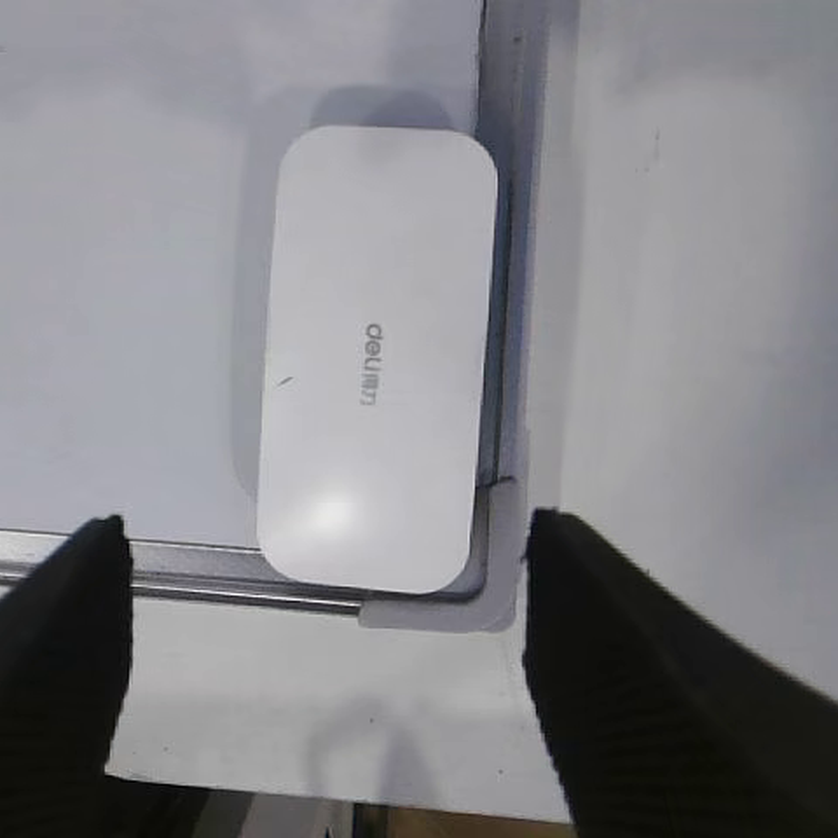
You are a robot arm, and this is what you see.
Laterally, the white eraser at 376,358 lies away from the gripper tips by 17 mm to the right.
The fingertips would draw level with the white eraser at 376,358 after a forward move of 121 mm.
